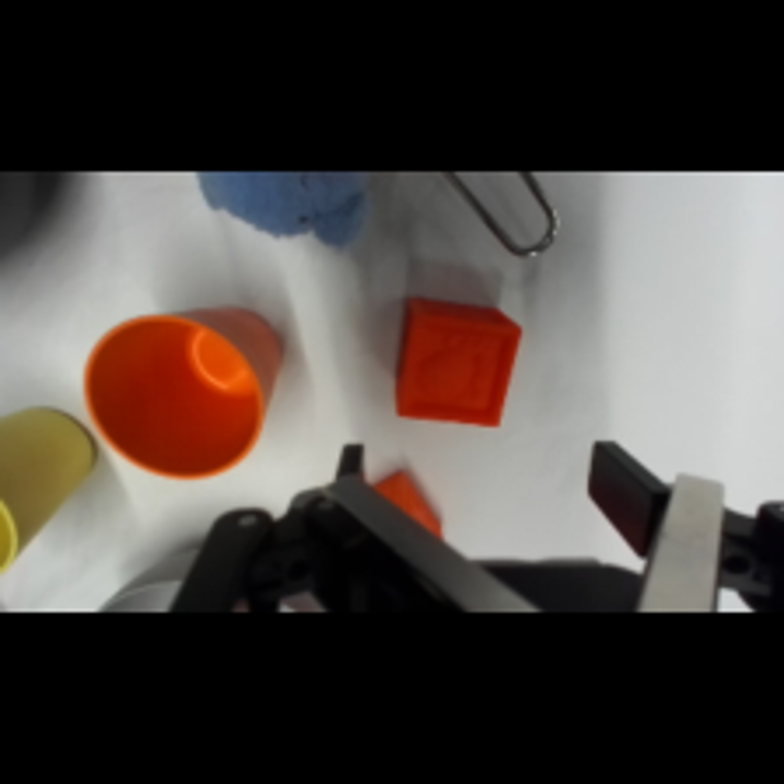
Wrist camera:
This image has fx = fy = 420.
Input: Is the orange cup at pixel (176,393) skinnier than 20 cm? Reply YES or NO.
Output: YES
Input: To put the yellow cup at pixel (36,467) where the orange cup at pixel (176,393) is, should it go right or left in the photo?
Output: right
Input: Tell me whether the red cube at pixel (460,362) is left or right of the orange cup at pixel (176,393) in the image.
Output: right
